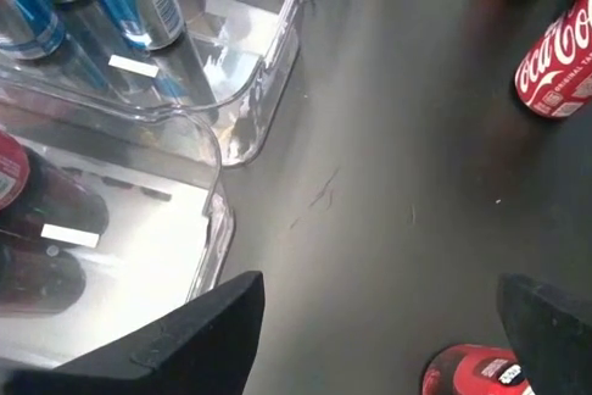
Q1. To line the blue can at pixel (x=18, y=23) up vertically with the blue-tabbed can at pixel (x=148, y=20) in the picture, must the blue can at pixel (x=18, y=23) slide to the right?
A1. yes

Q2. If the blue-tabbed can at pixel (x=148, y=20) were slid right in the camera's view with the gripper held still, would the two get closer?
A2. yes

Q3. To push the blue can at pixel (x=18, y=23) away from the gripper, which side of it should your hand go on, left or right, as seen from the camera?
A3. right

